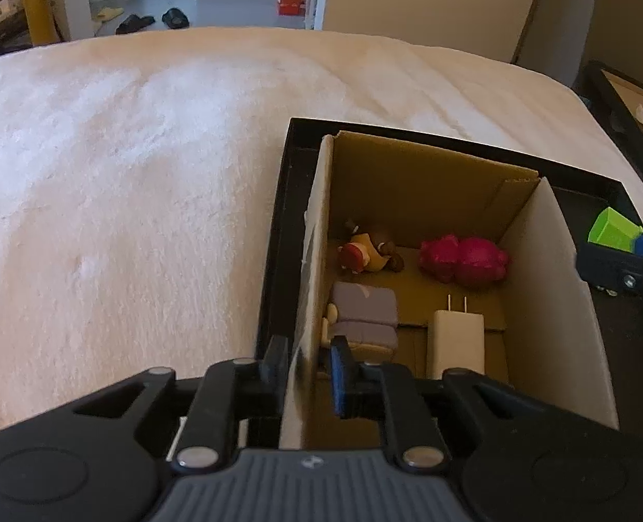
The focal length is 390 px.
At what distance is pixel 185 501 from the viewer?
0.156 feet

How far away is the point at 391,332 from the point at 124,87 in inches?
18.85

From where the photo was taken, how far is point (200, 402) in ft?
0.26

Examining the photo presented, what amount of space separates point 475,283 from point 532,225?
6.1 cm

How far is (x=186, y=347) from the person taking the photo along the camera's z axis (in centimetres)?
23.6

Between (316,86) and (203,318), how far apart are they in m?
0.35

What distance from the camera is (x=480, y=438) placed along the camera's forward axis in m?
0.07

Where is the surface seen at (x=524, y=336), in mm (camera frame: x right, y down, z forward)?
(138, 52, 232)

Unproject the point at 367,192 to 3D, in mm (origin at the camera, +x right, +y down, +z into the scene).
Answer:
(31, -46, 256)

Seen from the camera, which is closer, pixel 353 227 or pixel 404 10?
pixel 353 227

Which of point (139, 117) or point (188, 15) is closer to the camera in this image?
point (139, 117)

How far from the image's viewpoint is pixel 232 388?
0.09 metres

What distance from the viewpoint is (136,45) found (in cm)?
53.3

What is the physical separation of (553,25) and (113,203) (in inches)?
67.82

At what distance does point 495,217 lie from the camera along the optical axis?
0.26 meters

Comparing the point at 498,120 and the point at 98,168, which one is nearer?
the point at 98,168

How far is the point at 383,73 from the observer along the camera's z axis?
1.729ft

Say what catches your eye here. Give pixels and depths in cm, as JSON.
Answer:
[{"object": "small grey sofa toy", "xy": [363, 315], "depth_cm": 21.3}, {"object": "pink toy", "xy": [464, 260], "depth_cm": 25.8}, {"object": "white charger plug", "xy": [458, 337], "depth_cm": 23.3}, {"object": "cardboard box", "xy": [555, 281], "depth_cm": 20.8}, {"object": "green cube", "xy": [613, 229], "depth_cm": 30.5}, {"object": "black tray", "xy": [274, 239], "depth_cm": 27.6}]
